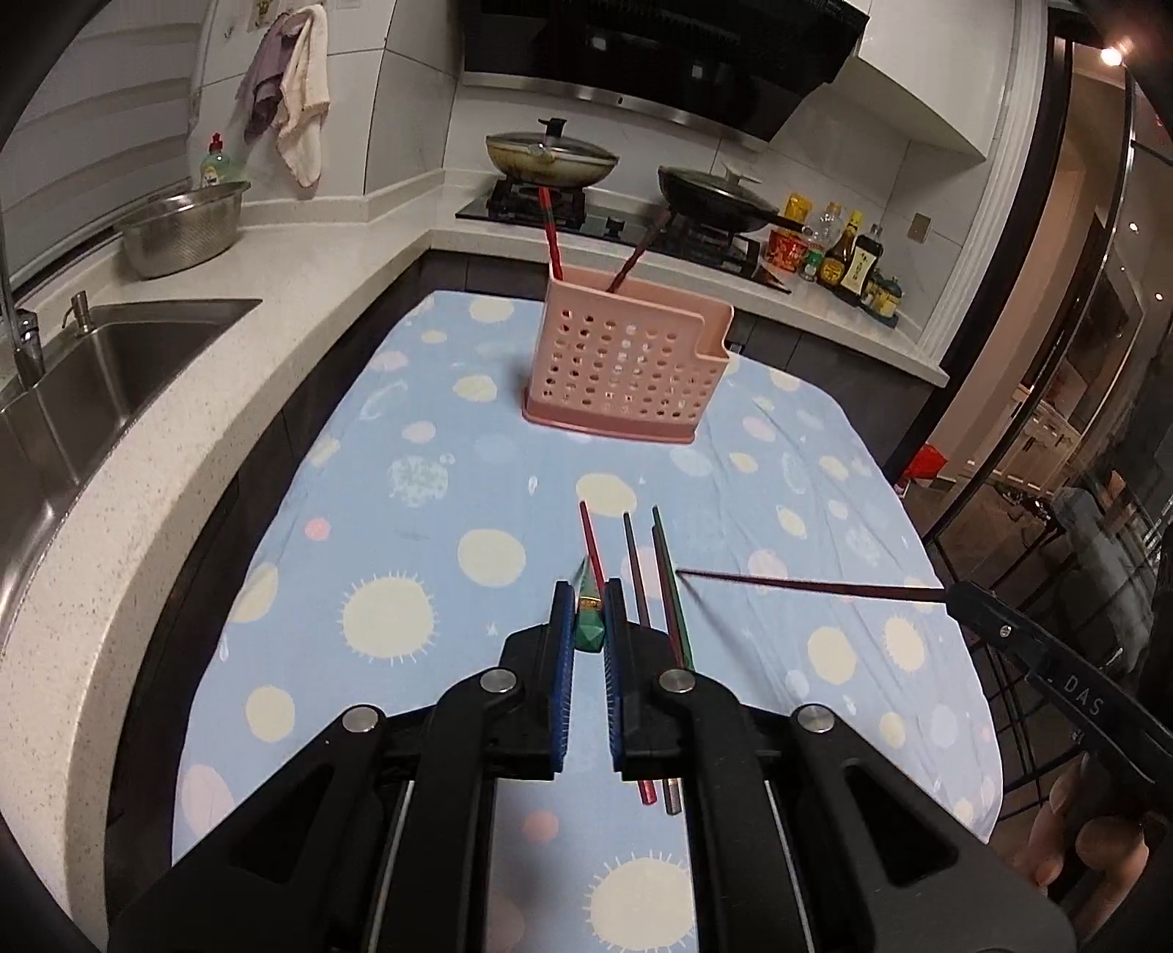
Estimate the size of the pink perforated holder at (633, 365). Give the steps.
True size ~ 15.7 cm
Edges: (615, 436), (646, 282)
Size in the image = sqrt((646 - 615)**2 + (436 - 282)**2) = 157 px
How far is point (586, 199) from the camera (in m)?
1.152
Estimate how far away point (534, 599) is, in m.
0.298
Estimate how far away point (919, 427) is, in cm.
106.9
